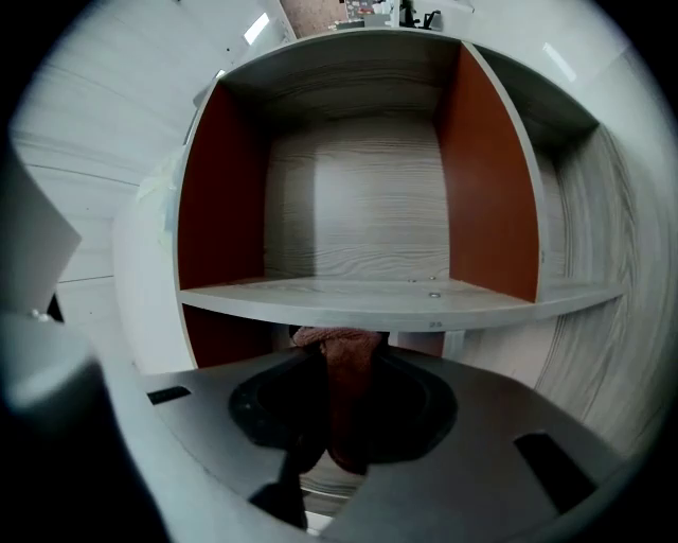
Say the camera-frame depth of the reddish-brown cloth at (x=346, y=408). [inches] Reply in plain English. The camera is separated from the reddish-brown cloth at (x=346, y=408) by 3.4 inches.
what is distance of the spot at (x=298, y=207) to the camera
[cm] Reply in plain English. The distance from the camera to the spot at (x=298, y=207) is 22.1 centimeters.
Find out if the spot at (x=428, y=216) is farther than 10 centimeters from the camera Yes
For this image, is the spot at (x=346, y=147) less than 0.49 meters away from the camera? Yes
